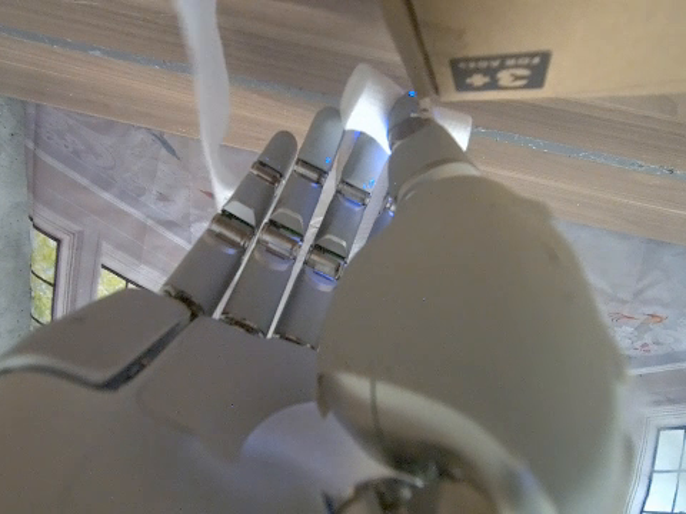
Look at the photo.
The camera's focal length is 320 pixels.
Estimate how far the point at (x=56, y=79) lies from the point at (x=380, y=39) in the physical scene.
Answer:
0.410 metres or so.
Measure the point at (x=2, y=84) to the point at (x=458, y=27), straight line.
Answer:
0.638 metres
If I'm looking through this camera, how far away is the point at (x=666, y=404)?
Answer:
Somewhere near 0.625 metres.
Estimate the distance between the camera and the point at (x=498, y=56).
Answer:
Its depth is about 0.080 metres.
Tell me how far into the scene the point at (x=458, y=27) sits, measured from the camera.
Answer:
0.072 metres.
Check whether the distance from the camera to the point at (x=2, y=84) is below 0.2 metres.
Answer:
No.
